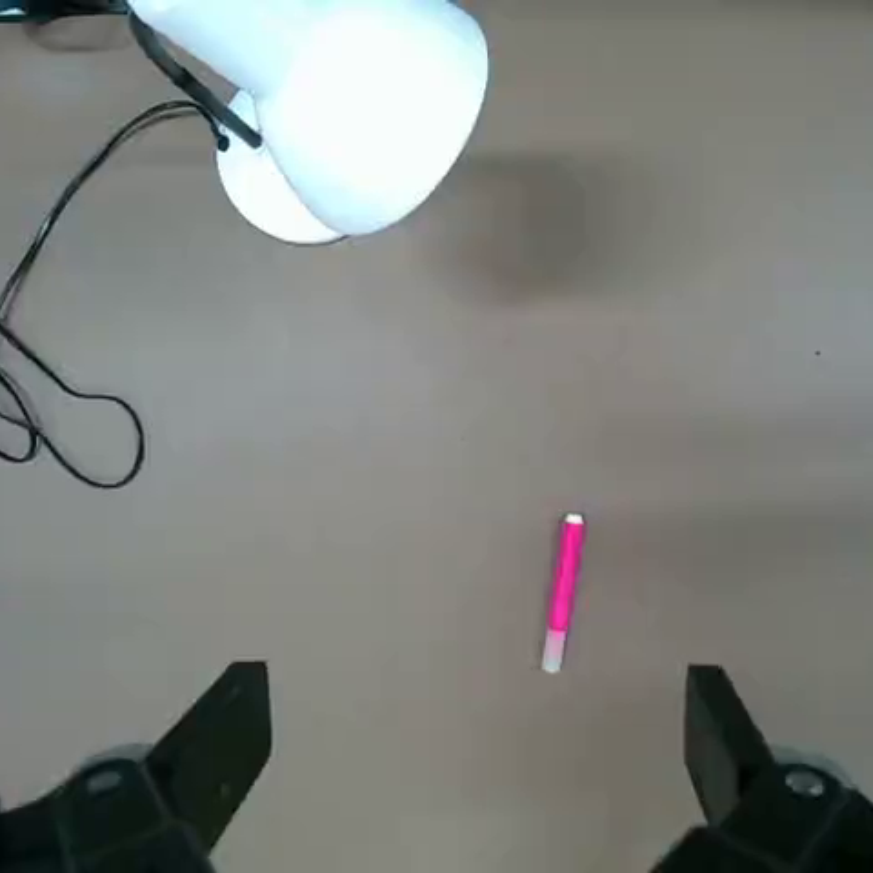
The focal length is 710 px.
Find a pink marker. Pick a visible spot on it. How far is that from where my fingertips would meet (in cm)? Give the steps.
Where the fingertips would meet: at (482, 675), depth: about 15.6 cm
Pink marker: at (562, 592), depth: about 58.1 cm
Forward = object depth - fingertip depth = 58.1 - 15.6 = 42.5 cm
Right of the fingertips: about 4.4 cm
Down from the fingertips: about 6.9 cm
Total distance = sqrt(forward^2 + right^2 + down^2) = sqrt(42.5^2 + 4.4^2 + 6.9^2) = 43.3 cm
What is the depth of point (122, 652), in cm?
59.0
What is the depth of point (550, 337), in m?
0.576
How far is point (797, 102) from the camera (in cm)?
56.5
